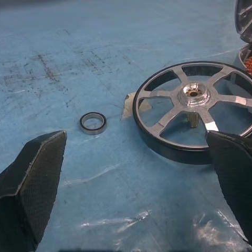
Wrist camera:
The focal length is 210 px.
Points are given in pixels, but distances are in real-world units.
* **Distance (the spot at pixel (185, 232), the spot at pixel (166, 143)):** 1.9 in
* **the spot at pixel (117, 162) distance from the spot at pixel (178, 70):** 3.4 in
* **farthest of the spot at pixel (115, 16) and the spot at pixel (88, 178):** the spot at pixel (115, 16)
